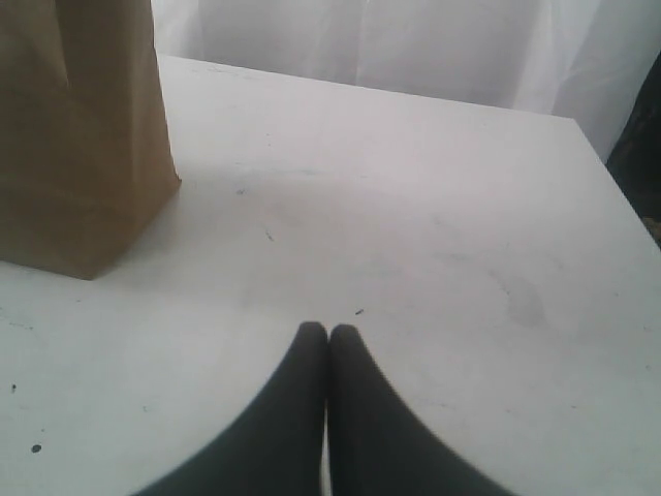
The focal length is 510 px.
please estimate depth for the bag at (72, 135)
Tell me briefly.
291 mm.

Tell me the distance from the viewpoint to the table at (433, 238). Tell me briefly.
422 mm from the camera.

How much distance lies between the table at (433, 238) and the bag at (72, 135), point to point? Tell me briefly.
273 mm or so.

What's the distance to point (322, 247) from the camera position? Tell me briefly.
Roughly 399 mm.

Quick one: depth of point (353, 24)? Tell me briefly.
About 693 mm.

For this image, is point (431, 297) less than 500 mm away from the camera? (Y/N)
Y

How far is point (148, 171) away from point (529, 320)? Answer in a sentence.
It comes to 287 mm.

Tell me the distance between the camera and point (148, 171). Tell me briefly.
Somewhere near 365 mm.

